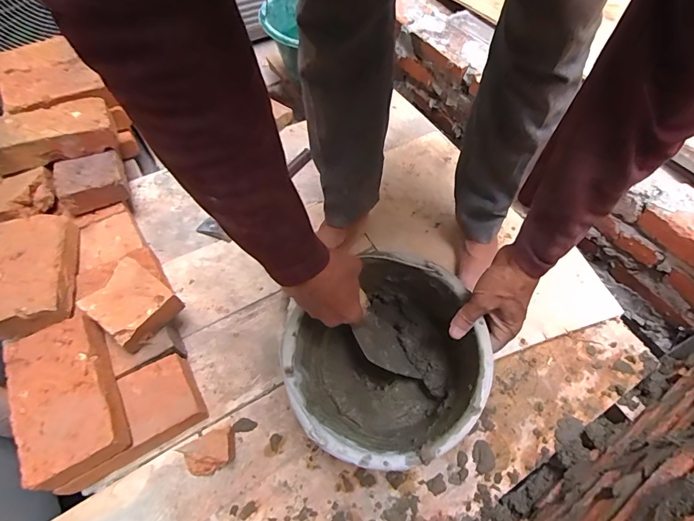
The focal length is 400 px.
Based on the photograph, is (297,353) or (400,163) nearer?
(297,353)

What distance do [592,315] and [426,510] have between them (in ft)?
1.411

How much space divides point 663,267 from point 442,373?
46.1 cm

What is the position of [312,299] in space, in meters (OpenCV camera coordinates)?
(-0.034, 0.040, 0.421)

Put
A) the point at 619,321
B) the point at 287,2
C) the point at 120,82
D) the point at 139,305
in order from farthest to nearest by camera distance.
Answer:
the point at 287,2 → the point at 619,321 → the point at 139,305 → the point at 120,82

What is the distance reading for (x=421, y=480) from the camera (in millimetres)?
560

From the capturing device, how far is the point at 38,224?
0.686 meters

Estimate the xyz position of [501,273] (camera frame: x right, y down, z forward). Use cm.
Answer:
(16.5, 1.4, 41.1)

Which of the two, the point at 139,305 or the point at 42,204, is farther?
the point at 42,204

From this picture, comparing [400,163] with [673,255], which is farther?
[400,163]

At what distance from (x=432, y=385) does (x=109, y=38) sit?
501mm

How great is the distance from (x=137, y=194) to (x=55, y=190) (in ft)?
0.450

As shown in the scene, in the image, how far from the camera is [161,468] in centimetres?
57.9

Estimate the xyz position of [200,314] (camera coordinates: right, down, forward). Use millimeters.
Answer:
(-241, 90, 702)

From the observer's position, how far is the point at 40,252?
0.651m

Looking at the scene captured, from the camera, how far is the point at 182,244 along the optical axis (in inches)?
30.77

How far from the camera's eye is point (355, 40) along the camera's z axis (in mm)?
469

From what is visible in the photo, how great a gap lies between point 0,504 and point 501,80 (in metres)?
0.805

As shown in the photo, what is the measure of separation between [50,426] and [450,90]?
36.95 inches

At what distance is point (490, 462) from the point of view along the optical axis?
56.8 cm

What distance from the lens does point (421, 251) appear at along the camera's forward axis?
30.52 inches

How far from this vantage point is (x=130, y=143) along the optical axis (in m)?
0.893

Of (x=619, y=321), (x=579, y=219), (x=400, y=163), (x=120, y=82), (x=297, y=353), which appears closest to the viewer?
(x=120, y=82)
